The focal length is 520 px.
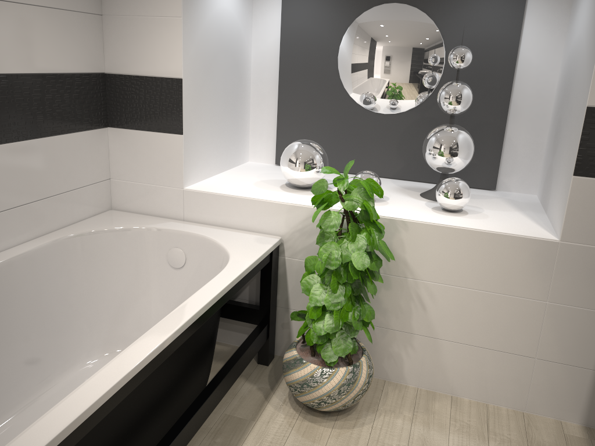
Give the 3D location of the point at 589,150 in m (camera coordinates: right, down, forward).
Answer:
(1.16, -0.22, 2.04)

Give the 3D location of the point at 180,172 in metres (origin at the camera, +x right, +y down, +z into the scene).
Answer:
(-0.60, -0.17, 2.66)

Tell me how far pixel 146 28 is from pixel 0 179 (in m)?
0.98

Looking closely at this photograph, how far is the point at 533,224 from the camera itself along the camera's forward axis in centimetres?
237

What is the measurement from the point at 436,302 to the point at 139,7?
2.00m

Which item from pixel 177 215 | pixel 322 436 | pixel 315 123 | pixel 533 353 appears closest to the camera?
pixel 322 436

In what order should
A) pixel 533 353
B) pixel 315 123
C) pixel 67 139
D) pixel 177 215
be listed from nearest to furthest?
pixel 533 353, pixel 67 139, pixel 177 215, pixel 315 123

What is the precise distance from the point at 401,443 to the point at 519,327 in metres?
0.73

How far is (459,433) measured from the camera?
2.23 meters

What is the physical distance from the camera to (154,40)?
8.26 feet

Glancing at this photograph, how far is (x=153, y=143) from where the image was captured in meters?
2.66

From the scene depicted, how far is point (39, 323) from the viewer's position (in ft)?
7.48

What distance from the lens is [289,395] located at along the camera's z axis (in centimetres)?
242

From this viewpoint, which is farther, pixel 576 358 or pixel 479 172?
pixel 479 172

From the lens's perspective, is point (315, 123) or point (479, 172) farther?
point (315, 123)

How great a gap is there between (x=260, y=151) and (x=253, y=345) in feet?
4.68

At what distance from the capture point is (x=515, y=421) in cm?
232

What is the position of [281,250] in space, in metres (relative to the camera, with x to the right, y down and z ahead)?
(-0.08, 0.22, 2.58)

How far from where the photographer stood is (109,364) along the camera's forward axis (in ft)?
4.71

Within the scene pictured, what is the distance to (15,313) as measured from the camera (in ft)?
7.07

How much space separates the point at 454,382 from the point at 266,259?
1.08 metres

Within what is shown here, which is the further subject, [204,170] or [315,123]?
[315,123]

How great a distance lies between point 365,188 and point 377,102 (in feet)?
3.58
